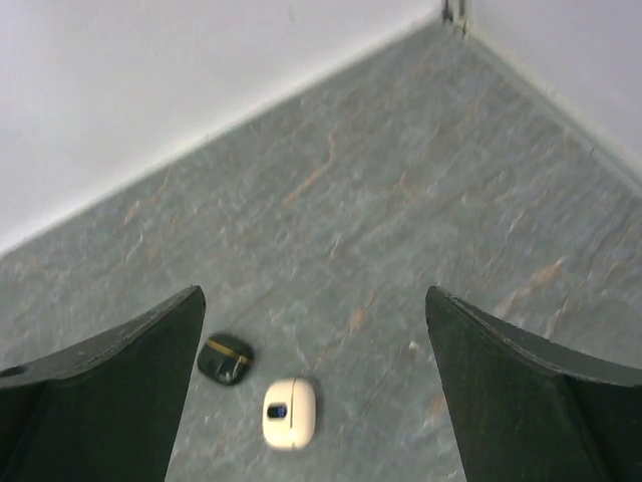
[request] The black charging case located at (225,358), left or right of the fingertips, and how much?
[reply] 0.084 m left
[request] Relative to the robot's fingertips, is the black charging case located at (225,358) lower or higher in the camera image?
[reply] lower
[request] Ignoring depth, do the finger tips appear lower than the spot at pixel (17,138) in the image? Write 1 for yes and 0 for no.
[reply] 1
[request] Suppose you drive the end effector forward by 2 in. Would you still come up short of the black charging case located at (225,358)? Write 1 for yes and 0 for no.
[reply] 1
